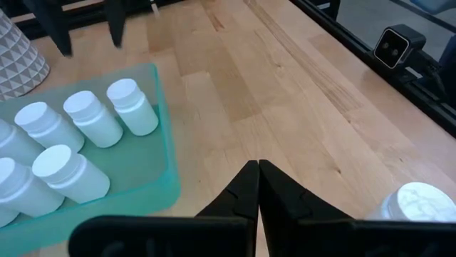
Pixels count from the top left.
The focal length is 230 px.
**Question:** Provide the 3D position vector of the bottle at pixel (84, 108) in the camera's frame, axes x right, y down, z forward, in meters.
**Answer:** -0.166, -0.026, 0.260

